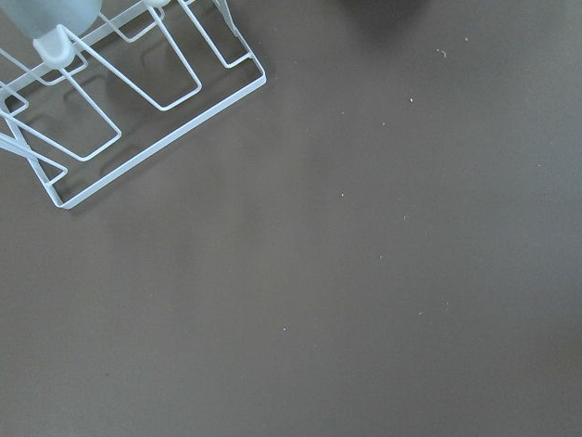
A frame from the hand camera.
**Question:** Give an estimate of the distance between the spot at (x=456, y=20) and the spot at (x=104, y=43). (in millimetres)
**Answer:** approx 341 mm

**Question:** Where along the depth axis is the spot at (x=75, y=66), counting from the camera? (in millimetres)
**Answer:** That's 421 mm.

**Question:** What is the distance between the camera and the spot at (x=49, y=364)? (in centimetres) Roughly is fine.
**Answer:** Around 39 cm.

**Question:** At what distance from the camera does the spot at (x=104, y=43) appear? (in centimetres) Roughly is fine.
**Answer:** It's 42 cm away.

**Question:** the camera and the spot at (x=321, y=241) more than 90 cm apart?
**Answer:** nope

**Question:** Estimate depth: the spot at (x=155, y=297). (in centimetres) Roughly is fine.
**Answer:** 39 cm or so.

